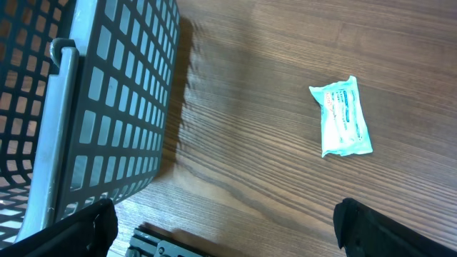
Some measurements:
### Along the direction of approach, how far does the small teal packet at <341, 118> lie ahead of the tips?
259 millimetres

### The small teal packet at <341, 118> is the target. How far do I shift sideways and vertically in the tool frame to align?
Right 175 millimetres; down 70 millimetres

